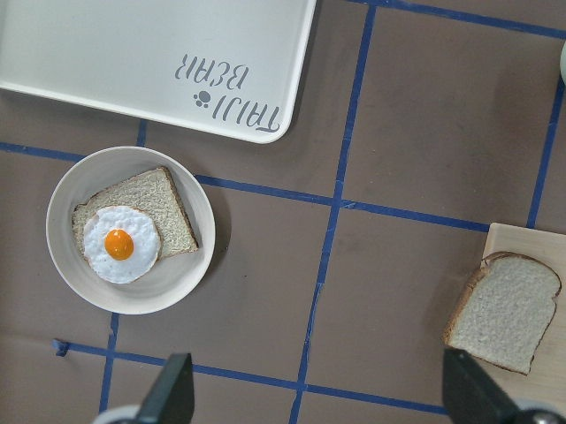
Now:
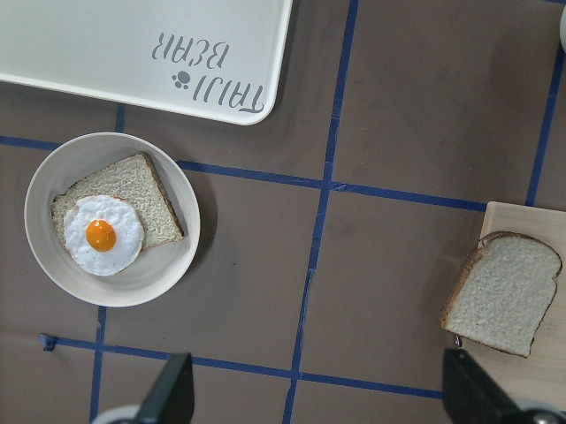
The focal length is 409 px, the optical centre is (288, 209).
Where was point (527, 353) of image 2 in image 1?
[527, 371]
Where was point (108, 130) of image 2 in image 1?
[130, 144]
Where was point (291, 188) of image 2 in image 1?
[303, 204]
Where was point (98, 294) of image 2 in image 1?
[113, 301]
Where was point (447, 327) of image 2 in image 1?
[450, 343]
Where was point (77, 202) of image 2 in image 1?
[97, 212]
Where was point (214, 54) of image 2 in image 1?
[234, 76]
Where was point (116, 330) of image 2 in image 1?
[128, 337]
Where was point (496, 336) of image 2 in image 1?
[497, 354]
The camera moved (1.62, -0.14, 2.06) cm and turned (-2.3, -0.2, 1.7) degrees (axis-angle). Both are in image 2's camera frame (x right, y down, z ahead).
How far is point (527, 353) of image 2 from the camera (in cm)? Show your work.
Match in image 1: (527, 371)
Lens distortion: small
With the camera's turn undone = (527, 371) rotated by (2.3, 0.2, -1.7) degrees = (530, 346)
Shift in y = 346 - 353 = -7 px, too small to triangulate
Depth ≈ 46.8 cm
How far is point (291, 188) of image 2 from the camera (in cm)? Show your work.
Match in image 1: (303, 204)
Lens distortion: small
With the camera's turn undone = (303, 204) rotated by (2.3, 0.2, -1.7) degrees = (304, 187)
Shift in x = 304 - 291 = 13 px
Pixels from centre = 304 - 288 = 16 px
Depth = (focal length × move right - pixels from centre × move ahead) / shift = (409 × 1.62 - 16 × 2.06) / 13 = (662.58 - 32.96) / 13 = 629.62 / 13 = 48.4 cm
